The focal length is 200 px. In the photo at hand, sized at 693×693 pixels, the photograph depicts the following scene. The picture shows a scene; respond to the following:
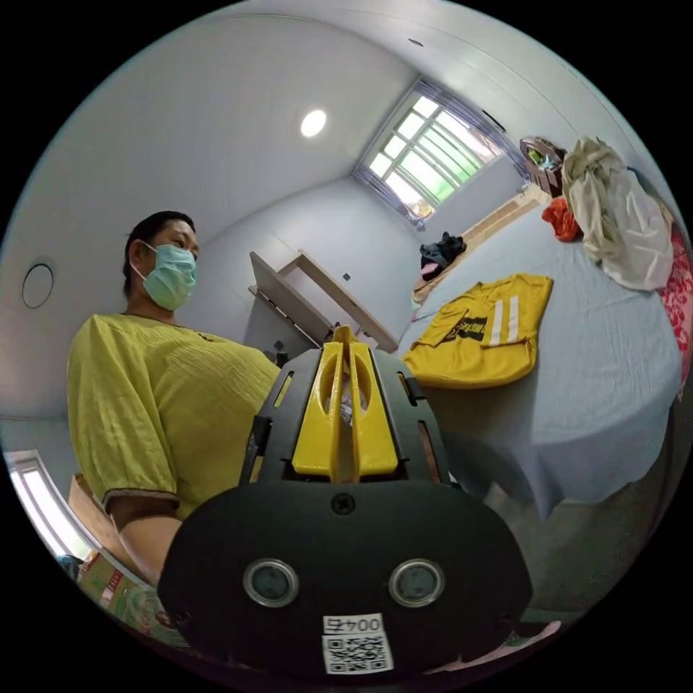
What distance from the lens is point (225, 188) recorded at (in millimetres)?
2096

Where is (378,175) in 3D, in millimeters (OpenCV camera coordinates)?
(832, -4726, 4140)

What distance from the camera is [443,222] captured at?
4.021 metres

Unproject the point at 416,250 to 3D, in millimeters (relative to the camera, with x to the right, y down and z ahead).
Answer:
(1735, -2538, 4552)

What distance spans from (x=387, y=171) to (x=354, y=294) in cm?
365.3

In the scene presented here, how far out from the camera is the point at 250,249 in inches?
126.23

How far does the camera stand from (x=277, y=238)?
3472 mm

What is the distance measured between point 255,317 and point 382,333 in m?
2.447

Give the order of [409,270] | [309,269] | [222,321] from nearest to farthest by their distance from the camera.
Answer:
[222,321], [309,269], [409,270]

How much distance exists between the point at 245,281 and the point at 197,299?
2.954 ft

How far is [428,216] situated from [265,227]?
12.861 ft

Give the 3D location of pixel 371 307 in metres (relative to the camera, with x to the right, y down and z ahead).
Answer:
(0.478, -0.888, 3.963)

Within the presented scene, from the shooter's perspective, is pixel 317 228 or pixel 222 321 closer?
pixel 222 321

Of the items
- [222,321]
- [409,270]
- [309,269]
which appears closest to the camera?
[222,321]

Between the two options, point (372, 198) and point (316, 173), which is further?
point (372, 198)

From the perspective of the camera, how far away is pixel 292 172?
2898 mm

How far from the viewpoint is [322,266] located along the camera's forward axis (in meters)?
3.770

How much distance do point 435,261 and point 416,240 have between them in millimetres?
2139

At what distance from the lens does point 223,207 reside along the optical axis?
246.3 centimetres

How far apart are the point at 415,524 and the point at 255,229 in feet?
14.662

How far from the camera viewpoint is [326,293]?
4084mm

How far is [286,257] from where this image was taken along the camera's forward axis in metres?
3.493

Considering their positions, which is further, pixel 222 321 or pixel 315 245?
pixel 315 245
